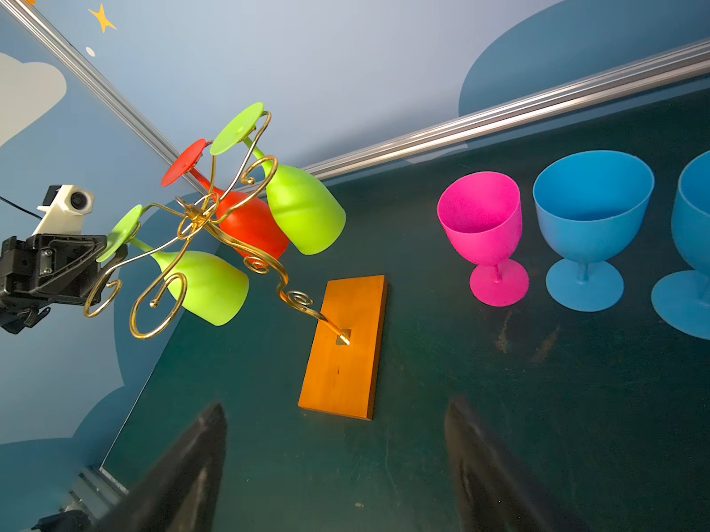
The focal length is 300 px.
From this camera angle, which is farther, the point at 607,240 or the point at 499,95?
the point at 499,95

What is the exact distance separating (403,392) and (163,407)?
55.4 centimetres

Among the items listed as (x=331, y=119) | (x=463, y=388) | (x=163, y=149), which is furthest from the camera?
(x=163, y=149)

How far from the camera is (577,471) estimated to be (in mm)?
324

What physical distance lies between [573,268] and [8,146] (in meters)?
1.054

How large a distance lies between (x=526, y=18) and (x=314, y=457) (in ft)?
2.213

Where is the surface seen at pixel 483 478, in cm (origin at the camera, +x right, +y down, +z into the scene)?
(3.2, 5.0, 8.3)

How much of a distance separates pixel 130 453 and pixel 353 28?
90.3 cm

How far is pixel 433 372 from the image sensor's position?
432 mm

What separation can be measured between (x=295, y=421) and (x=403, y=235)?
1.164ft

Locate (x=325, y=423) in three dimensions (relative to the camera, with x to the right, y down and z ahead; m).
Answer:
(-0.047, 0.219, 0.465)

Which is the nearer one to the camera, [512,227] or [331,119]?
[512,227]

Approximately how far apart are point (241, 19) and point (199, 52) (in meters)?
0.137

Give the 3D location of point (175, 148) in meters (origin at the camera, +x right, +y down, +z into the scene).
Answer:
(-0.537, -0.330, 0.831)

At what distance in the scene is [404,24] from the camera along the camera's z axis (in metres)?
0.471

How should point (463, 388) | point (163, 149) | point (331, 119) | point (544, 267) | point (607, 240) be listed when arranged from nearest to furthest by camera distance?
1. point (607, 240)
2. point (463, 388)
3. point (544, 267)
4. point (331, 119)
5. point (163, 149)

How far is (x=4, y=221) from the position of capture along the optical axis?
55.9 centimetres

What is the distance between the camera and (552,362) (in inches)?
14.83

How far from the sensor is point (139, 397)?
714 mm

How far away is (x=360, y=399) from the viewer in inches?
17.26

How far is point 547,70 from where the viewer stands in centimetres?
49.1

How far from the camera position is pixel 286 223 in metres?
0.359

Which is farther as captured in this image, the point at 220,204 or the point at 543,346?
the point at 543,346
